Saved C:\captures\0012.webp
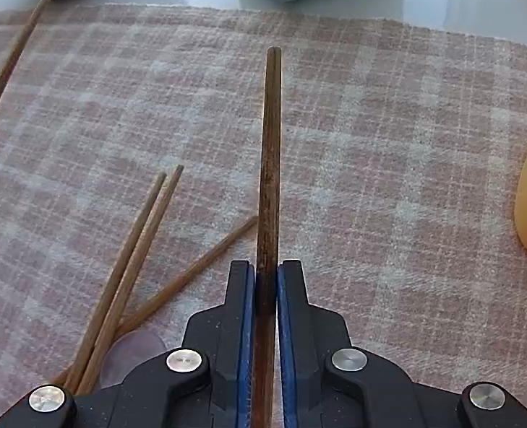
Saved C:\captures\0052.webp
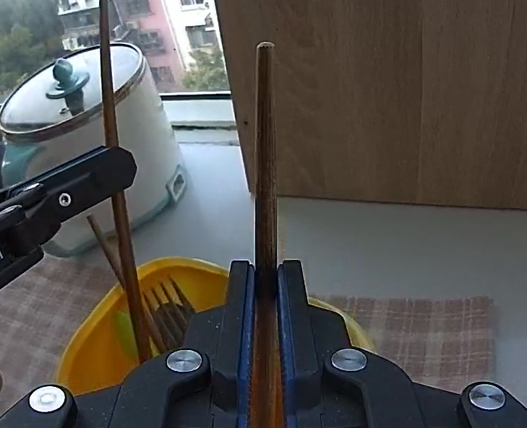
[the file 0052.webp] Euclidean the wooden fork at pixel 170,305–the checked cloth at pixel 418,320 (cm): 20
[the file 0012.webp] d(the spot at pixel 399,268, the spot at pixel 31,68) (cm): 35
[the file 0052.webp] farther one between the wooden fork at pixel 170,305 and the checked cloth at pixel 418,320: checked cloth
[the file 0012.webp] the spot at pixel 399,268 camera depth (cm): 22
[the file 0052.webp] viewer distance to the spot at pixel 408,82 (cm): 34
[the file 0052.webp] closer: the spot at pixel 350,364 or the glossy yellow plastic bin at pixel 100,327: spot at pixel 350,364
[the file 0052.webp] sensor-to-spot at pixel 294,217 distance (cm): 44
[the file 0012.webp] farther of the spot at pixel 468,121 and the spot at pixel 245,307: spot at pixel 468,121
